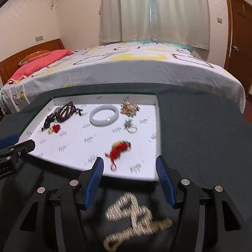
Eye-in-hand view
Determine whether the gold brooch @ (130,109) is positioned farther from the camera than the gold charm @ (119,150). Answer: yes
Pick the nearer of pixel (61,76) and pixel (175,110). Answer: pixel (175,110)
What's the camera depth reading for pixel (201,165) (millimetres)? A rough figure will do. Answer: about 160 millimetres
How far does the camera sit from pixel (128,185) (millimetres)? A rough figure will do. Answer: about 153 millimetres
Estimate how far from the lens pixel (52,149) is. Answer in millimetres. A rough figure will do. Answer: about 210 millimetres
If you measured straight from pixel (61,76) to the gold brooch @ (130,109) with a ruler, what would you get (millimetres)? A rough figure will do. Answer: about 475 millimetres
